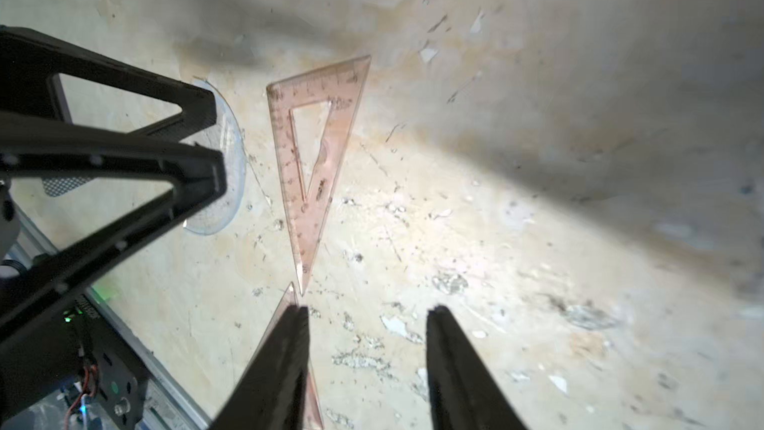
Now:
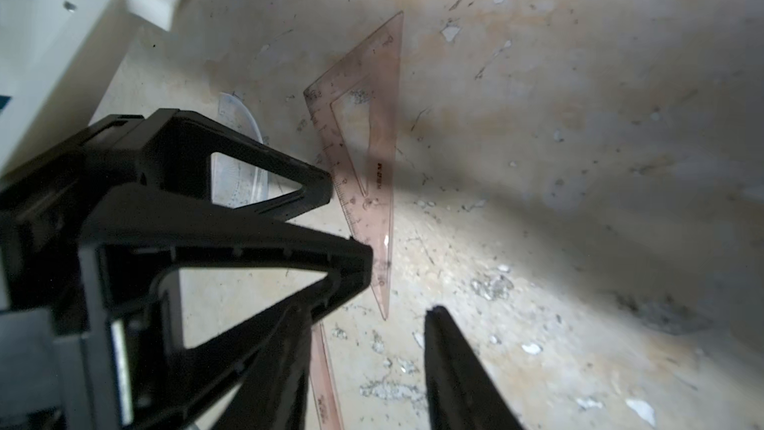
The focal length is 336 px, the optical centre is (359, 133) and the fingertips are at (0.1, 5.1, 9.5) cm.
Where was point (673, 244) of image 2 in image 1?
[597, 262]
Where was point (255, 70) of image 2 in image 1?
[230, 60]
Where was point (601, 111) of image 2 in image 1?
[554, 146]
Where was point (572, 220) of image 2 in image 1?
[520, 235]
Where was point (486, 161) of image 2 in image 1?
[452, 177]
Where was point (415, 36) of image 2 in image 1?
[393, 52]
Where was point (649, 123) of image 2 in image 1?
[592, 162]
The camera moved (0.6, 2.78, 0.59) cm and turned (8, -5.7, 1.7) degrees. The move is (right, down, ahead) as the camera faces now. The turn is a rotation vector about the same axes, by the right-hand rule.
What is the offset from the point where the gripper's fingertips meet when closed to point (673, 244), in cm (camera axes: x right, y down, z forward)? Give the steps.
Match in image 1: (597, 262)
Lens distortion: small
With the camera's turn undone = (597, 262) rotated by (-8, 5.7, -1.7) degrees = (676, 324)
Disparity in y = 324 - 244 = 80 px
Pixels from centre = 324 - 133 = 191 px
Depth = (focal length × move down - pixels from centre × move ahead) / disparity = (336 × 2.78 - 191 × 0.59) / 80 = (934.08 - 112.69) / 80 = 821.39 / 80 = 10.3 cm
Right of the camera ≈ 9.6 cm
Down from the camera ≈ 3.2 cm
Offset = (right, down, depth) - fingertips = (9.6, 3.2, 10.3) - (0.1, 5.1, 9.5) = (9.5, -1.9, 0.8) cm
Between the fingers? no
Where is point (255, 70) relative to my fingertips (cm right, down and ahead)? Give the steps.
Match in image 1: (230, 60)
Lens distortion: small
With the camera's turn undone = (230, 60) rotated by (-8, 5.7, -1.7) degrees = (268, 113)
Disparity in y = 113 - 70 = 43 px
Pixels from centre = 113 - 133 = -20 px
Depth = (focal length × move down - pixels from centre × move ahead) / disparity = (336 × 2.78 - (-20) × 0.59) / 43 = (934.08 - (-11.8)) / 43 = 945.88 / 43 = 22.0 cm
Right of the camera ≈ -6.8 cm
Down from the camera ≈ -3.8 cm
Offset = (right, down, depth) - fingertips = (-6.8, -3.8, 22.0) - (0.1, 5.1, 9.5) = (-6.9, -8.9, 12.5) cm
Between the fingers? no
